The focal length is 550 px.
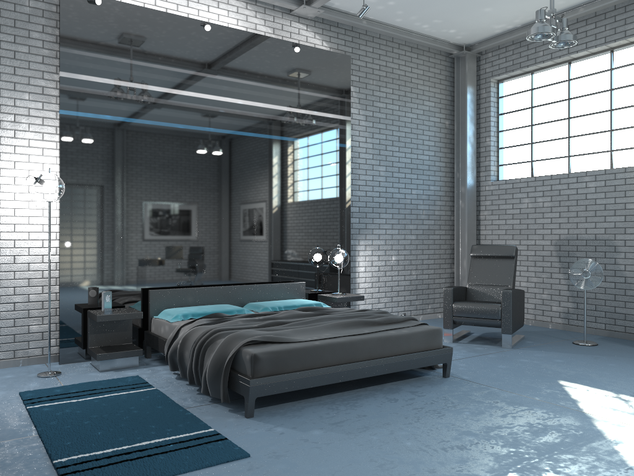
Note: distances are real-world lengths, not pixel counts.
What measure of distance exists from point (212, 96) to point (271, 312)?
2488 mm

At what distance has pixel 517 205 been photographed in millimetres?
7618

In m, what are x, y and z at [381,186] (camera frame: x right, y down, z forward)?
(0.87, -0.70, 7.48)

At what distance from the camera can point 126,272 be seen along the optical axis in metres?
5.43

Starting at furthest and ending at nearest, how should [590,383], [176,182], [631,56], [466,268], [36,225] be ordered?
1. [466,268]
2. [631,56]
3. [176,182]
4. [36,225]
5. [590,383]

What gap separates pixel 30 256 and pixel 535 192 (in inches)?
240

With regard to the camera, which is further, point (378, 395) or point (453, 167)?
point (453, 167)

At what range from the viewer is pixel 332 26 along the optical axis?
7.02m

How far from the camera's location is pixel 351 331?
172 inches

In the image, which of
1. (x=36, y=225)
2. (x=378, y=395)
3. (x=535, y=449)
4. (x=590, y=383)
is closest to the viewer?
(x=535, y=449)

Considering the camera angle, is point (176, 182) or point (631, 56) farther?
point (631, 56)

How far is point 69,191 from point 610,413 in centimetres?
480

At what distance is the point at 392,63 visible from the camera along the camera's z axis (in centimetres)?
760

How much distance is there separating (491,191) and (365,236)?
2.10 metres

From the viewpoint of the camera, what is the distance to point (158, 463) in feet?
9.32

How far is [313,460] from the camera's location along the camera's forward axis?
2.91m

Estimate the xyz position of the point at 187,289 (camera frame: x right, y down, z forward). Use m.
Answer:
(-1.32, 0.53, 5.63)

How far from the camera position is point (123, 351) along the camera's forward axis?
16.1 ft

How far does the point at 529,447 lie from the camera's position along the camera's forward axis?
10.2ft

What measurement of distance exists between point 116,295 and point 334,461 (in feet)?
10.7

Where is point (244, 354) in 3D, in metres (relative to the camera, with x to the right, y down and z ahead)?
(-0.49, 0.79, 3.72)

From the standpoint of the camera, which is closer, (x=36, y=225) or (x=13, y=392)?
(x=13, y=392)

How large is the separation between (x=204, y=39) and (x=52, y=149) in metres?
1.95
